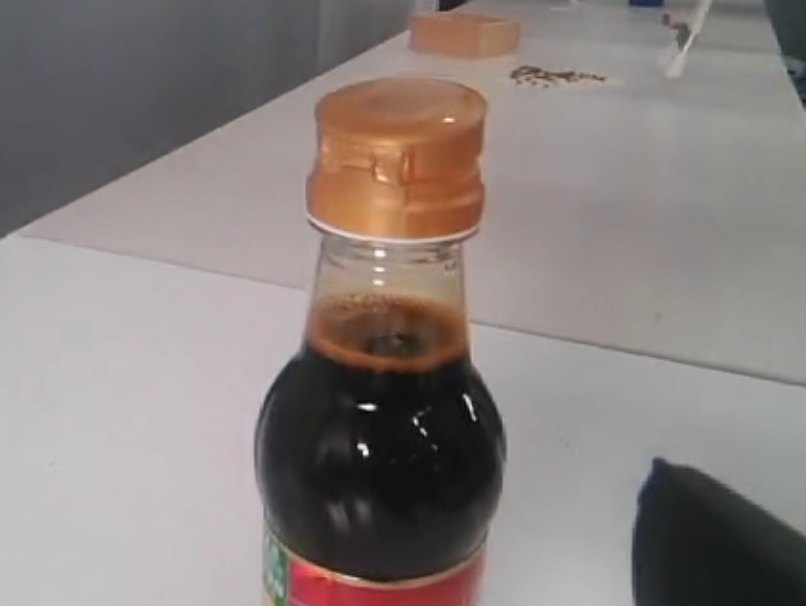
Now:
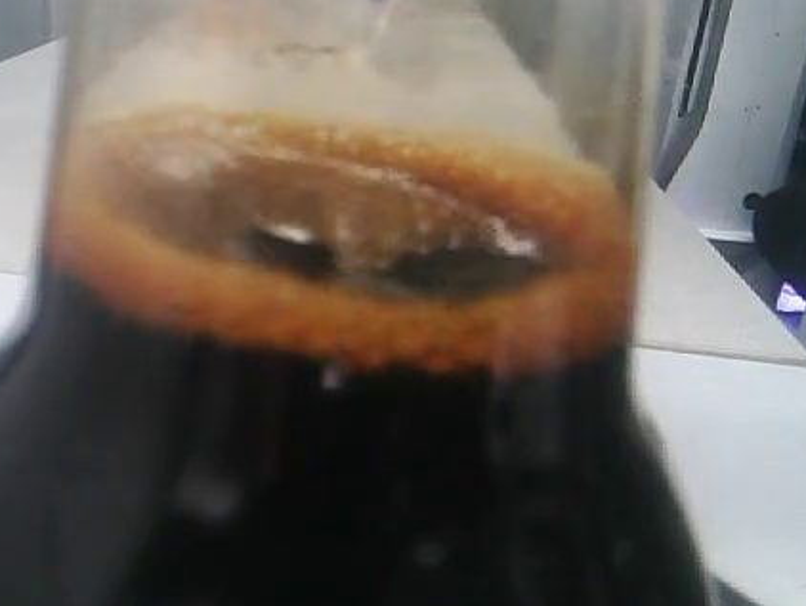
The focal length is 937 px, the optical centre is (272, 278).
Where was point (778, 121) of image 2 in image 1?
out of view
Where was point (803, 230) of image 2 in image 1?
out of view
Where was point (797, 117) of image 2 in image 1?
out of view
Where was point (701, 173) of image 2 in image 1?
out of view
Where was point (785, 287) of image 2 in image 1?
out of view
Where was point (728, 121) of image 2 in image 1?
out of view
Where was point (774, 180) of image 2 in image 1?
out of view
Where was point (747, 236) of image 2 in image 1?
out of view
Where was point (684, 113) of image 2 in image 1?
out of view
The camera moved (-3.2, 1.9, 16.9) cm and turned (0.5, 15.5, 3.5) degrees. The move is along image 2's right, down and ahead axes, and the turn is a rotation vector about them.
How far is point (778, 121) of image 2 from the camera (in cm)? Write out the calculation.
Same point in image 1: out of view, so can't triangulate
Depth ~ 253.2 cm
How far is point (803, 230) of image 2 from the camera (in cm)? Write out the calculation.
Same point in image 1: out of view, so can't triangulate
Depth ~ 245.7 cm
